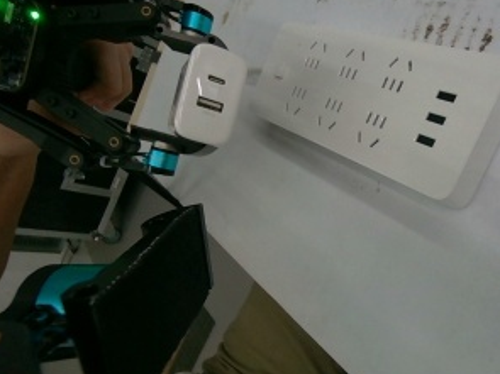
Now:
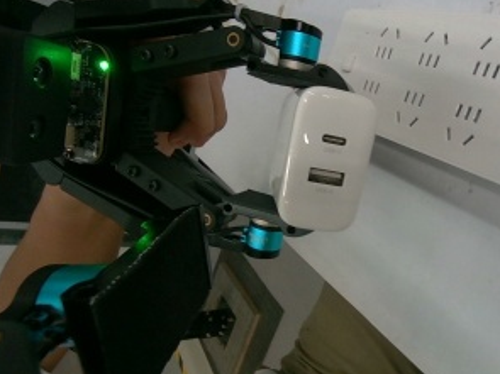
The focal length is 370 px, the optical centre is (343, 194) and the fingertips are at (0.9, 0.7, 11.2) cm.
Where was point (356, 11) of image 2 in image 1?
[292, 24]
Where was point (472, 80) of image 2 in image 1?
[380, 92]
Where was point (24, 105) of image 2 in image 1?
out of view
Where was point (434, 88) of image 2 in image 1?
[351, 97]
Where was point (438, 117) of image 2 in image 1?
[352, 122]
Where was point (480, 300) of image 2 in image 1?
[381, 286]
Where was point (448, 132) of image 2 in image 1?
[359, 136]
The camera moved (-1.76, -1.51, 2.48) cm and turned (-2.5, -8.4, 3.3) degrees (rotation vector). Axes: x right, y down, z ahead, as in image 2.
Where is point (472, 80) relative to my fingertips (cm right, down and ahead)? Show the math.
In image 1: (380, 92)
Lens distortion: small
With the camera's turn undone = (380, 92) rotated by (2.5, 8.4, -3.3) degrees = (430, 68)
Parallax in x = 430 − 472 = -42 px
Pixels from centre = 430 − 343 = 87 px
Depth = (focal length × move right − pixels from centre × move ahead) ÷ parallax = (370 × (-1.76) − 87 × 2.48) ÷ (-42) = (-651.2 − 215.76) ÷ (-42) = -866.96 ÷ (-42) = 20.6 cm
Right of the camera = (x − centre x) × depth ÷ focal length = (472 − 343) × 20.6 ÷ 370 = 7.2 cm
Down from the camera = (y − centre y) × depth ÷ focal length = (80 − 194) × 20.6 ÷ 370 = -6.3 cm
Offset = (right, down, depth) − fingertips = (7.2, -6.3, 20.6) − (0.9, 0.7, 11.2) = (6.3, -7.0, 9.4) cm
Between the fingers? no
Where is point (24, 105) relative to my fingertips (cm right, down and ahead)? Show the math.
In image 1: out of view, so can't triangulate
Depth ≈ 12.3 cm
Right of the camera = (x − centre x) × depth ÷ focal length = (24 − 343) × 12.3 ÷ 370 = -10.6 cm
Down from the camera = (y − centre y) × depth ÷ focal length = (105 − 194) × 12.3 ÷ 370 = -3.0 cm
Offset = (right, down, depth) − fingertips = (-10.6, -3.0, 12.3) − (0.9, 0.7, 11.2) = (-11.5, -3.7, 1.1) cm
Between the fingers? no
